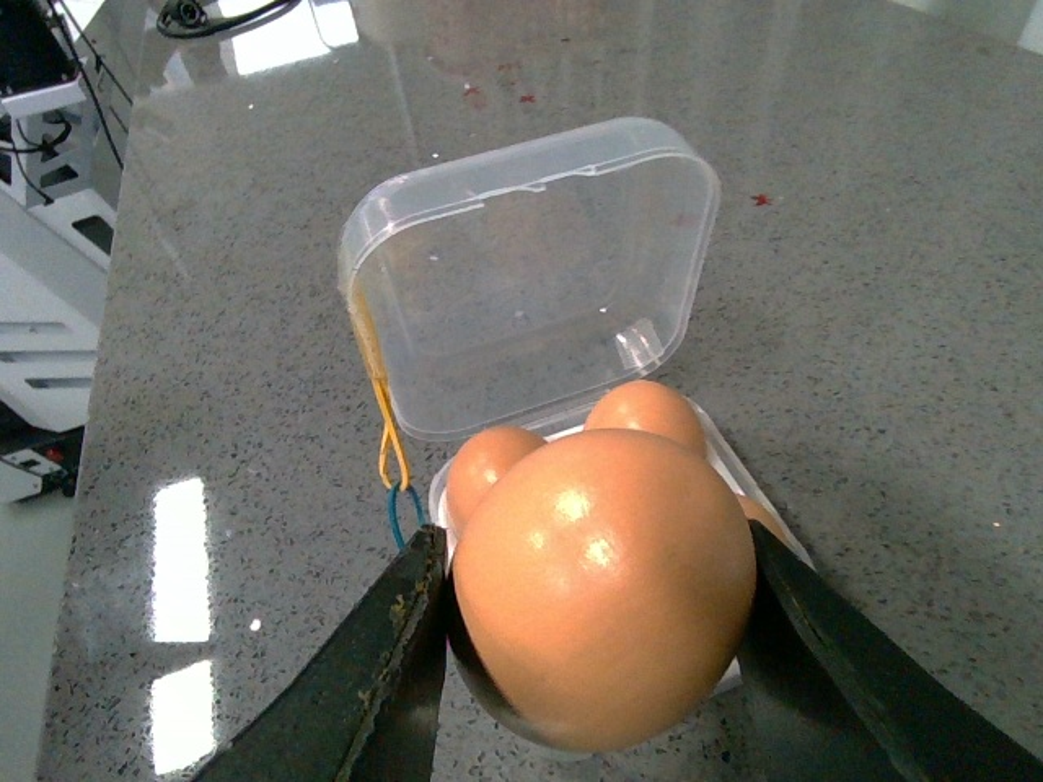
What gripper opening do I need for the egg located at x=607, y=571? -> 38mm
